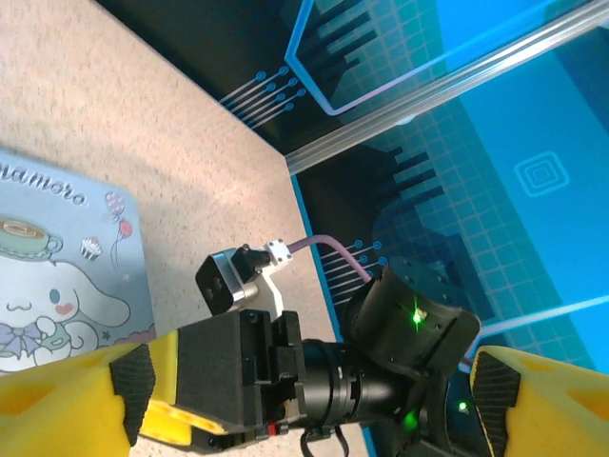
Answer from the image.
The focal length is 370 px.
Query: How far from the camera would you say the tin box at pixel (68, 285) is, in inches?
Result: About 8.2 inches.
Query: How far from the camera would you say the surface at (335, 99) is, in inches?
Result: About 30.9 inches.
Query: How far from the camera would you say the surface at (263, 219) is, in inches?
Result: About 25.6 inches.
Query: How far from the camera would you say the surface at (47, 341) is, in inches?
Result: About 7.4 inches.
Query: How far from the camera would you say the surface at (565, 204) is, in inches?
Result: About 26.7 inches.
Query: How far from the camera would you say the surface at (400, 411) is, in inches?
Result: About 10.3 inches.
